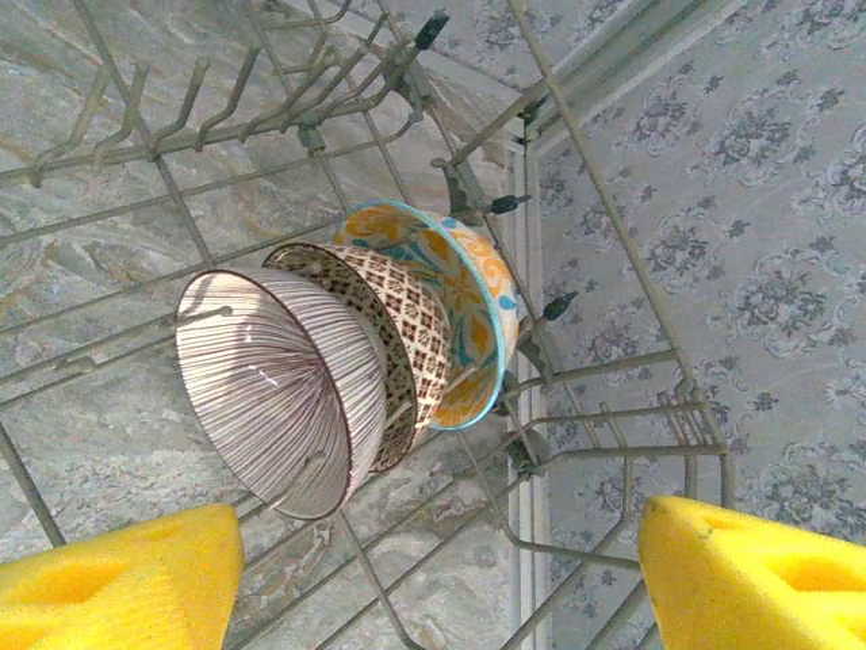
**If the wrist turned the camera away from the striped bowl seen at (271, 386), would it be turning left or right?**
Right

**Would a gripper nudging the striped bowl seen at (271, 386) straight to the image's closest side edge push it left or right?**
Left

